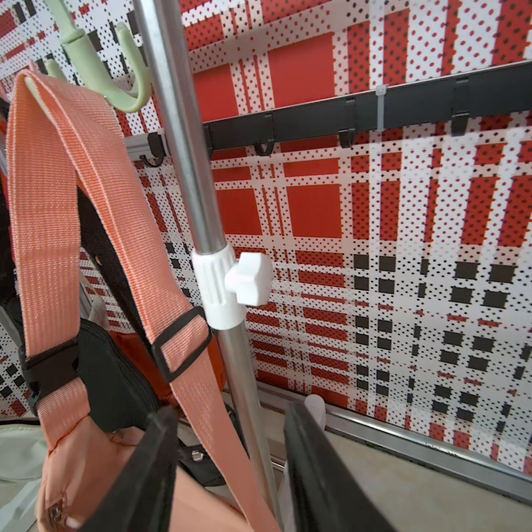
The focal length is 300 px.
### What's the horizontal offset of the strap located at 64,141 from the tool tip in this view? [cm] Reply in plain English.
The off-center distance of the strap located at 64,141 from the gripper centerline is 8.9 centimeters to the left.

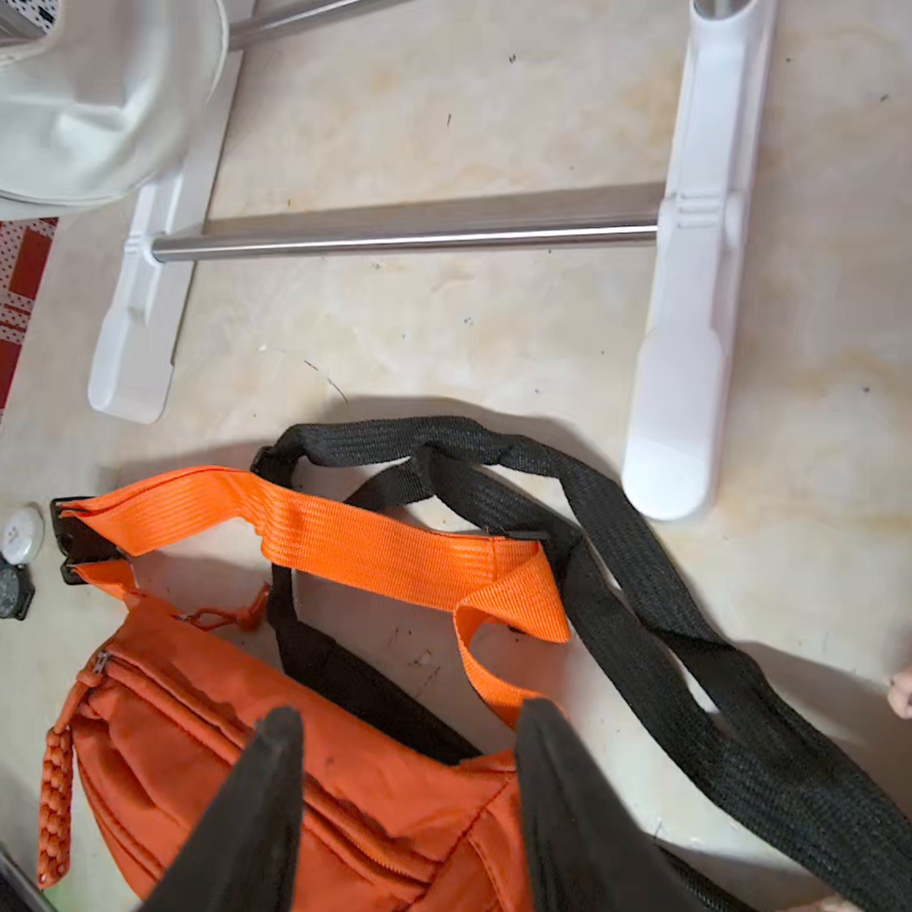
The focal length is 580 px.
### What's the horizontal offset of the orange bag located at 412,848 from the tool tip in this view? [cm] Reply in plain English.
The off-center distance of the orange bag from the gripper centerline is 0.2 centimeters to the right.

